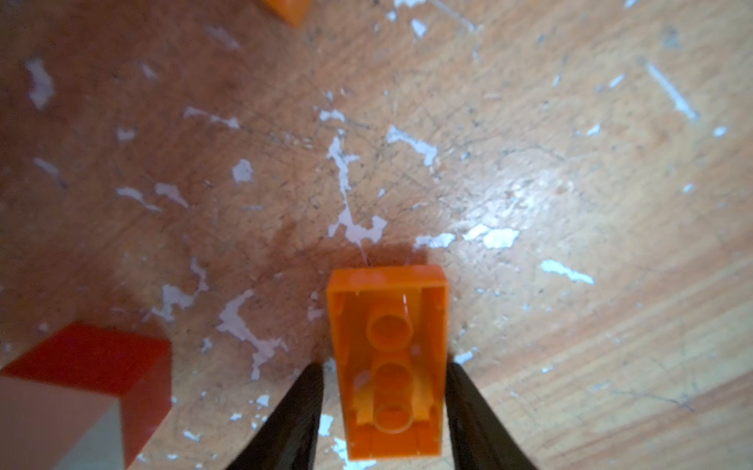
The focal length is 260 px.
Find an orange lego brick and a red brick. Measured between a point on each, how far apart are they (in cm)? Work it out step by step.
Orange lego brick: pixel (389, 357), depth ≈ 7.6 cm
Red brick: pixel (93, 366), depth ≈ 7.5 cm
Difference in the image plane ≈ 8.5 cm
Depth difference = 7.6 − 7.5 = 0.1 cm
Total distance = √(difference in the image plane² + depth difference²) = √(8.5² + 0.1²) = 8.5 cm
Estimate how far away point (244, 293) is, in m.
0.08
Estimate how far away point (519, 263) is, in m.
0.08
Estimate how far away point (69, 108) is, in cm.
6.3
